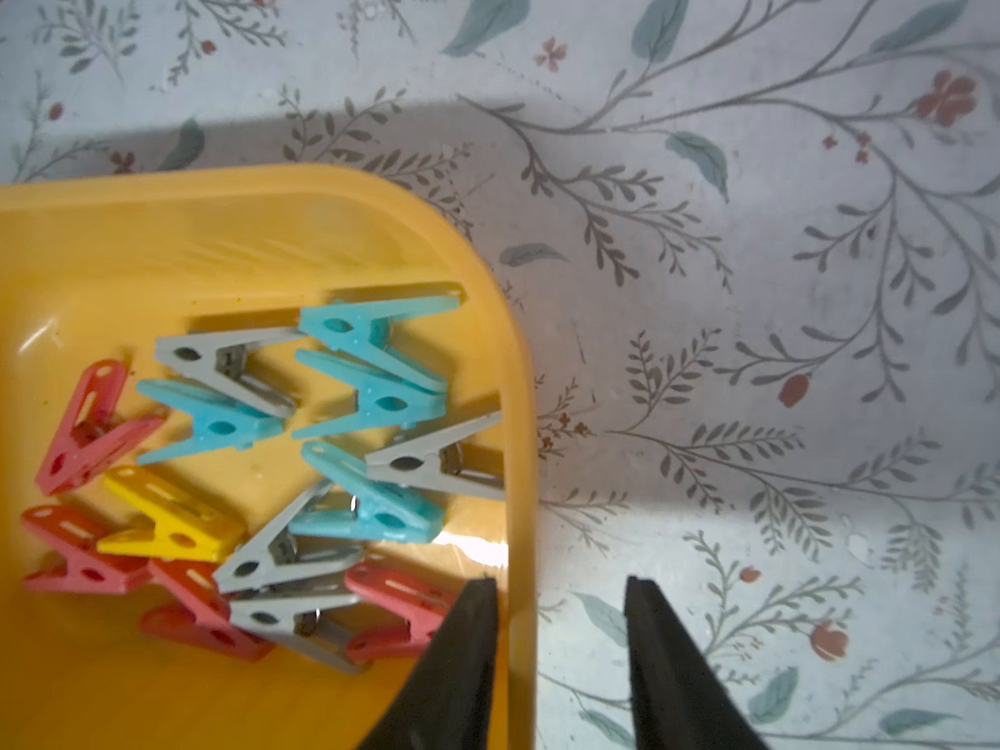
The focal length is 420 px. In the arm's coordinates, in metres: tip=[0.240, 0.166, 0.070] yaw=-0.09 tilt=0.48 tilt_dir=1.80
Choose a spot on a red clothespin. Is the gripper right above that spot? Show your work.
Red clothespin: pixel (400, 598)
Going straight down, the gripper lands at: (561, 606)
Gap right in the image: about -0.065 m
Gap up in the image: about -0.026 m
Image right, in the arm's axes = (cos(yaw), sin(yaw)) = (cos(-0.09), sin(-0.09)) = (0.996, -0.090)
Image up, in the arm's axes = (-sin(yaw), cos(yaw)) = (0.090, 0.996)
Move = gap right * image right + gap up * image up = -0.065 * (0.996, -0.090) + (-0.026) * (0.090, 0.996) = (-0.067, -0.020) m
Target = tip + move = (0.240, 0.166) + (-0.067, -0.020) = (0.173, 0.146) m
Distance to move = sqrt((-0.067)^2 + (-0.020)^2) = 0.070 m
Lined up (within 0.02 m)? 0.070 >= 0.02, so no
